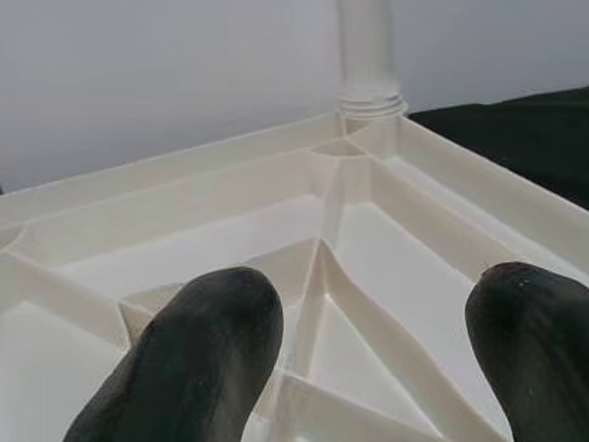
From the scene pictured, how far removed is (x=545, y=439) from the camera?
0.070 metres

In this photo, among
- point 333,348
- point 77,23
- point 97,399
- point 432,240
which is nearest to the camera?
point 97,399

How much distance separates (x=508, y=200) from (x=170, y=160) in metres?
0.200

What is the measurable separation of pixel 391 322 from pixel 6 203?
243 mm

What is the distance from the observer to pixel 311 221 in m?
0.338

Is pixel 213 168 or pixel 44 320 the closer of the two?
pixel 44 320

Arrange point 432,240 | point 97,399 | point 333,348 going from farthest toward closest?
point 432,240, point 333,348, point 97,399

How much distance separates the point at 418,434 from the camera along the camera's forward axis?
18.7 cm

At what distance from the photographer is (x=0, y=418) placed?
0.739 feet

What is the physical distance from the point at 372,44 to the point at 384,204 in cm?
12.8

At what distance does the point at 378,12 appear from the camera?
402 mm

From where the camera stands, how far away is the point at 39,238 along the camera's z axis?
330 mm

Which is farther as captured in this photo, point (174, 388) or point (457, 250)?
point (457, 250)

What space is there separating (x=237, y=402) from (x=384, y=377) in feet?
0.500

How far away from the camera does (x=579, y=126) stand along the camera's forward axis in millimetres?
409

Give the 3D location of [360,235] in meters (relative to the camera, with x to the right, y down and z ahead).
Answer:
(0.037, 0.008, 0.321)

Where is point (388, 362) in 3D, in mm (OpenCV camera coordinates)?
(38, 57, 225)

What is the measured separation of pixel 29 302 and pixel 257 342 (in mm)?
243

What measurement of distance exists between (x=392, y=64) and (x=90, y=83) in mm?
212

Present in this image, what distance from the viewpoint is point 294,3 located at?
407mm

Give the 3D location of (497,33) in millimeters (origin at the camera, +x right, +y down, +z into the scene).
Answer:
(159, -147, 449)

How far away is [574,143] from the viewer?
0.385 metres
